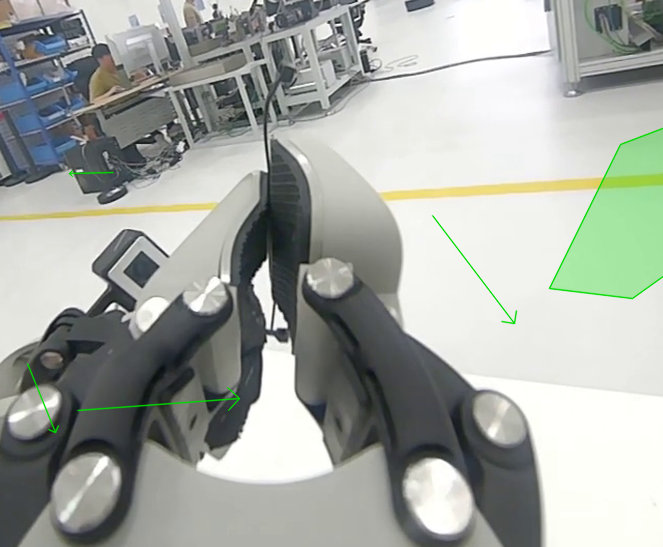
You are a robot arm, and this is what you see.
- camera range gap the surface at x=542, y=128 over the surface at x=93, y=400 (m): 2.50
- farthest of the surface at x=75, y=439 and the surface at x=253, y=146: surface at x=253, y=146
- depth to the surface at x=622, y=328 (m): 1.48
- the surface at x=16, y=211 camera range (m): 3.75
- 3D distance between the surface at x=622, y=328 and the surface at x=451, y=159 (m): 1.36
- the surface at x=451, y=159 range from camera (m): 2.59
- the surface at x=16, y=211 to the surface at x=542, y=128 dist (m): 4.15
